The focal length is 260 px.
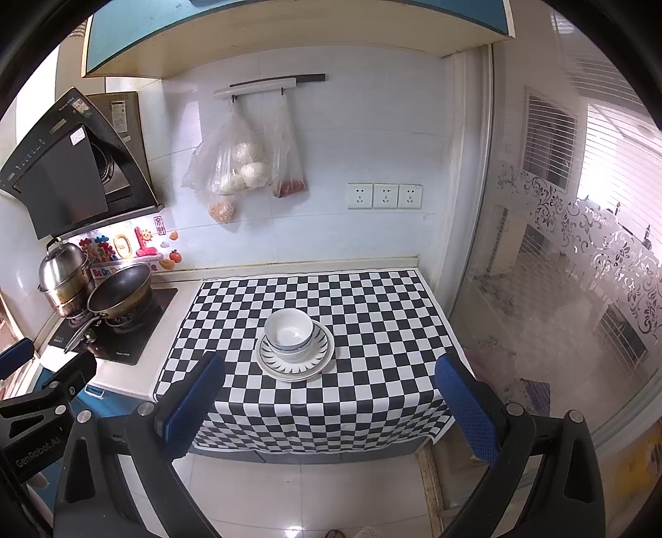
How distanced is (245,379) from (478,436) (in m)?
0.624

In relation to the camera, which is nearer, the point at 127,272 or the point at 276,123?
the point at 276,123

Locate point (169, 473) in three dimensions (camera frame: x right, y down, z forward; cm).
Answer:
(-4.2, 5.3, 4.4)

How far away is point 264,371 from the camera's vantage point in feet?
1.907

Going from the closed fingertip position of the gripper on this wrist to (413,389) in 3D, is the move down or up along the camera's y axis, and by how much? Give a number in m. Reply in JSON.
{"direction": "down", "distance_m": 0.229}

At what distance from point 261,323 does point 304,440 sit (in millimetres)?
383

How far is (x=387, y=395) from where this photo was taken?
55.0 centimetres

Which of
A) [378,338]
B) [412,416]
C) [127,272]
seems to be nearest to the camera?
[412,416]

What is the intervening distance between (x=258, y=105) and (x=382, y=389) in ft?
2.810

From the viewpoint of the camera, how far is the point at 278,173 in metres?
0.702

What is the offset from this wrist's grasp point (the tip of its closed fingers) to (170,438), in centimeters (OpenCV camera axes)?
(-5.0, 1.4, -7.1)

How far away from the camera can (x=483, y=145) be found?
0.544 metres

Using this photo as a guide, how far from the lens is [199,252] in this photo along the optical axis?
0.939 metres

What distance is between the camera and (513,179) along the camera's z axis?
1.539 ft

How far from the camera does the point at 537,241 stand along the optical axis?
417mm

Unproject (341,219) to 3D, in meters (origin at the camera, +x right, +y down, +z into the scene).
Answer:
(0.057, -0.209, 0.878)

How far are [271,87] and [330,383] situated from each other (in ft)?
2.704

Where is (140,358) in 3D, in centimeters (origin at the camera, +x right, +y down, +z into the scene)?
(-59.9, 25.4, 64.2)

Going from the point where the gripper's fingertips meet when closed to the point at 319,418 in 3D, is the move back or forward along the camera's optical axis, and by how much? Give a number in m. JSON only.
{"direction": "forward", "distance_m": 0.423}

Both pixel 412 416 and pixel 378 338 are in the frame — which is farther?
pixel 378 338

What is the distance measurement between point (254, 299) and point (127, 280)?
57.1cm

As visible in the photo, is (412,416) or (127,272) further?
(127,272)

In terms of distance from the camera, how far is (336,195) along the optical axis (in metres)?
0.827

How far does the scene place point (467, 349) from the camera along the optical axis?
0.752m

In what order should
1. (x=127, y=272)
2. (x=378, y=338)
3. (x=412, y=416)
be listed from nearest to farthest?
(x=412, y=416) → (x=378, y=338) → (x=127, y=272)

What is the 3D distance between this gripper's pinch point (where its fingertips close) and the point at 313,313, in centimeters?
68.3

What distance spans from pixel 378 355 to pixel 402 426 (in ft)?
0.743
